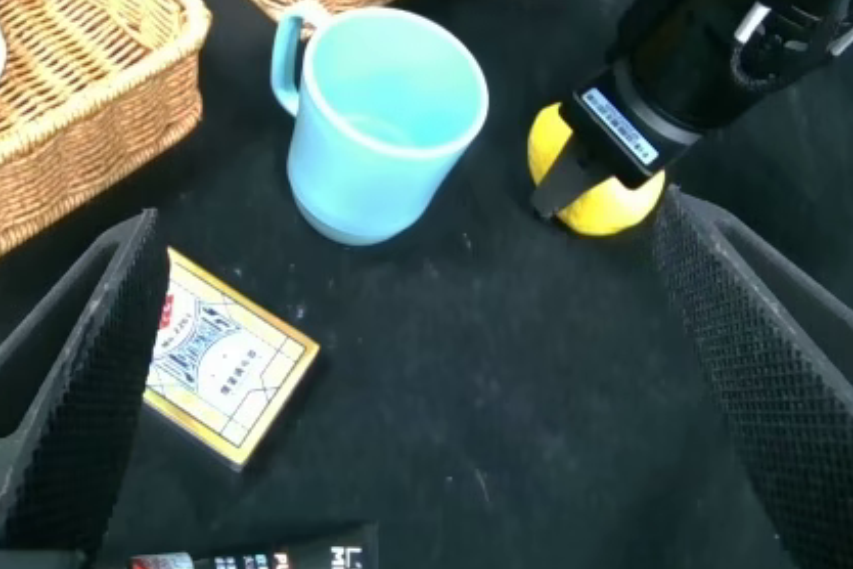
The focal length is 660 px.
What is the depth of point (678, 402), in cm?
33.7
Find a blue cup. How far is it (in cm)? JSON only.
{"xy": [385, 105], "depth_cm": 33.1}
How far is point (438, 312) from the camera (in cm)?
33.4
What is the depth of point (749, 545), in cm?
30.9
